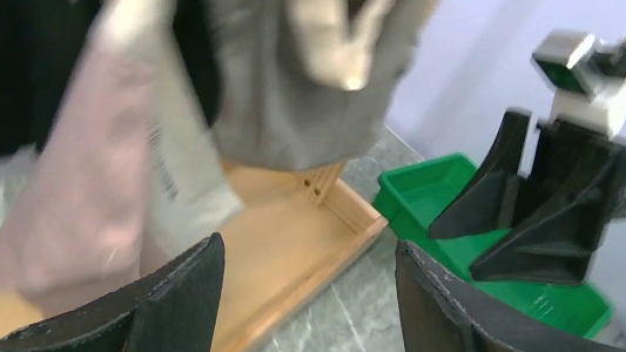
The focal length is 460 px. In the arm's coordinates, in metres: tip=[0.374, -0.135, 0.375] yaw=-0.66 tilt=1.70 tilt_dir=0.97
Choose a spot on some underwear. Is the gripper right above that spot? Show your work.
Underwear: at (94, 180)
Spot straight below the gripper: below the picture
Offset right in the picture: about -0.094 m
Offset up in the picture: about 0.089 m
Picture right, in the arm's axes = (cos(yaw), sin(yaw)) = (cos(-0.66), sin(-0.66)) = (0.790, -0.613)
Picture up, in the arm's axes = (-sin(yaw), cos(yaw)) = (0.613, 0.790)
Move = offset right * picture right + offset up * picture up = -0.094 * (0.790, -0.613) + 0.089 * (0.613, 0.790) = (-0.020, 0.128) m
Goal = tip + move = (0.374, -0.135) + (-0.020, 0.128) = (0.354, -0.007) m
Distance to move = sqrt((-0.020)^2 + 0.128^2) = 0.130 m
Lined up (within 0.02 m)? 0.130 >= 0.02, so no
